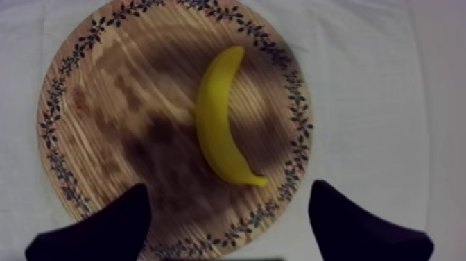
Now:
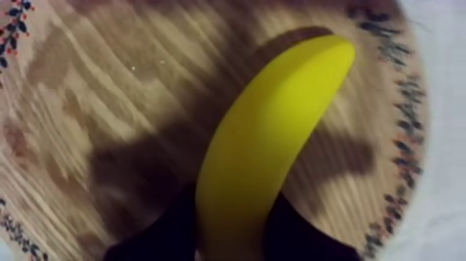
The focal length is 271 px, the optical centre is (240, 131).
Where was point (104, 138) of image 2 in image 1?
[135, 100]
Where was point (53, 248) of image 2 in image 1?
[83, 174]
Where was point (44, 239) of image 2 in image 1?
[79, 166]
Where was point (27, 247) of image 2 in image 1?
[63, 174]
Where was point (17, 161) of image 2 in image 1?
[76, 111]
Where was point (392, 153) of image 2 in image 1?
[288, 115]
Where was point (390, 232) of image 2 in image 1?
[300, 169]
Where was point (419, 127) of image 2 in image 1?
[303, 99]
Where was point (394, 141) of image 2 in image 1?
[289, 107]
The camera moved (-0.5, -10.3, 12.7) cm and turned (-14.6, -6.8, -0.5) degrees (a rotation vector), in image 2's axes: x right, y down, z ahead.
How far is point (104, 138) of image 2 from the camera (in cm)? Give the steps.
In image 1: (135, 100)
Lens distortion: too large to triangulate
Depth: about 13.0 cm
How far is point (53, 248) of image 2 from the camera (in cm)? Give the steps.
In image 1: (83, 174)
Lens distortion: too large to triangulate
Depth: about 14.2 cm
